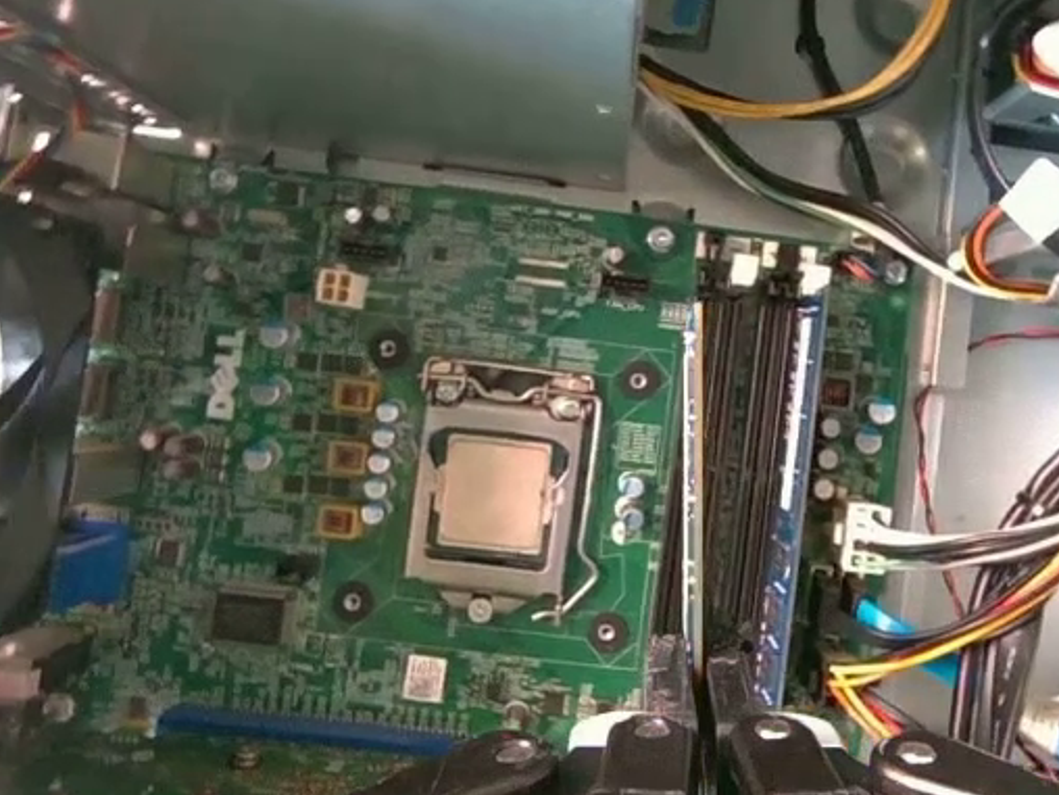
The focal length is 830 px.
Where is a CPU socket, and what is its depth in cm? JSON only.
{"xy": [511, 430], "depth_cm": 24.1}
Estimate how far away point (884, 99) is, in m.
0.217
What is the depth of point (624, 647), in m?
0.245
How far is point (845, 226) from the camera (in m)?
0.250
